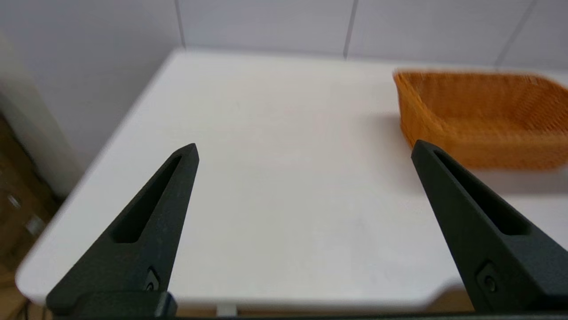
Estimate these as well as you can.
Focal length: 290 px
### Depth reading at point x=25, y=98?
Approx. 791 millimetres

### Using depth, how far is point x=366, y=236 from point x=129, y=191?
Approx. 294 millimetres

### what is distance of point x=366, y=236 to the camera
Approx. 336 millimetres

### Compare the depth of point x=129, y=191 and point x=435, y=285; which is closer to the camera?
Point x=435, y=285

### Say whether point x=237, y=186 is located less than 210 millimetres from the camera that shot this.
No

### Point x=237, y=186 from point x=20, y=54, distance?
Approx. 732 millimetres

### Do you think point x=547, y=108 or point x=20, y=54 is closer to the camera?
Point x=547, y=108

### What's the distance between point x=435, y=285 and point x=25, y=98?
Approx. 1062 millimetres

